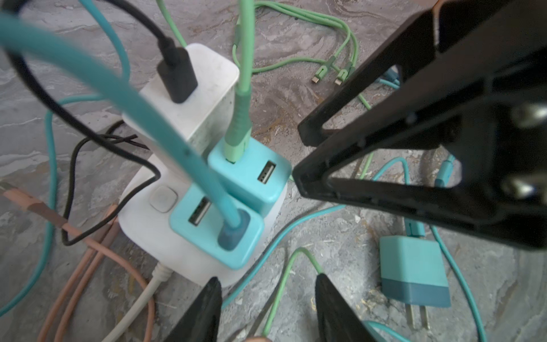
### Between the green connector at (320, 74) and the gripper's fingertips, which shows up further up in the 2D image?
the green connector at (320, 74)

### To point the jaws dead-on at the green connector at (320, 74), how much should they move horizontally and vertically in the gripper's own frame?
right 6.0 cm; up 8.6 cm

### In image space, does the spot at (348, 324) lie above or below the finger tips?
below

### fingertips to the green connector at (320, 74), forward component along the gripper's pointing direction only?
17.6 cm

